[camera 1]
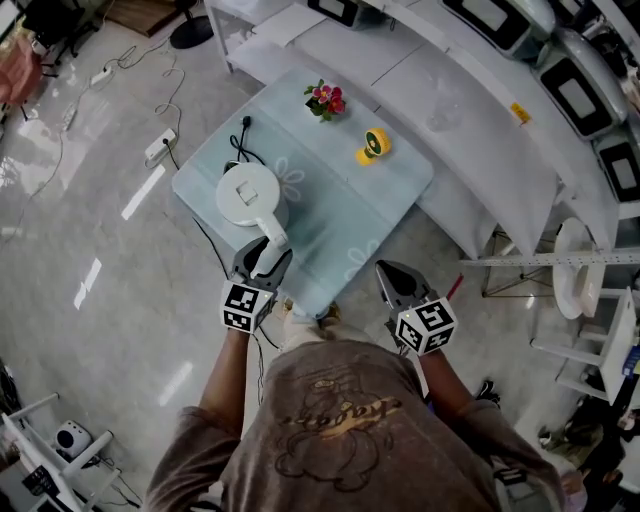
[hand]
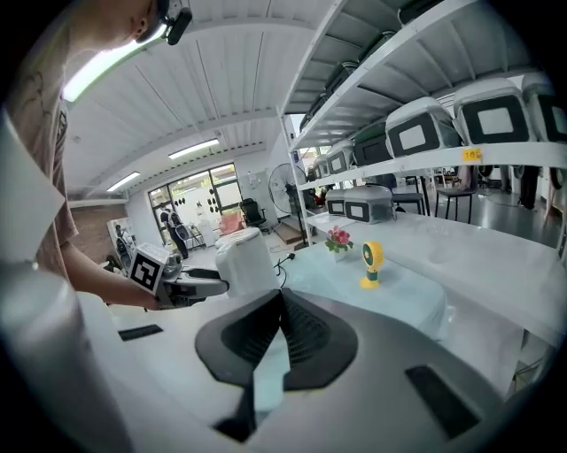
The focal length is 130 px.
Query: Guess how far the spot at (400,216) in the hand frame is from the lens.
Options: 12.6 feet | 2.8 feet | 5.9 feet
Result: 2.8 feet
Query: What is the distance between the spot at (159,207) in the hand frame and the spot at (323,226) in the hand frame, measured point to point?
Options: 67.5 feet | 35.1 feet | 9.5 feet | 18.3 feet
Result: 18.3 feet
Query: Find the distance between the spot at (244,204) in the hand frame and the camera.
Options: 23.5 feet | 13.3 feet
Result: 13.3 feet
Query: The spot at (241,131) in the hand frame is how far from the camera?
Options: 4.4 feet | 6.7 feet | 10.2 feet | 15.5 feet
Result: 10.2 feet
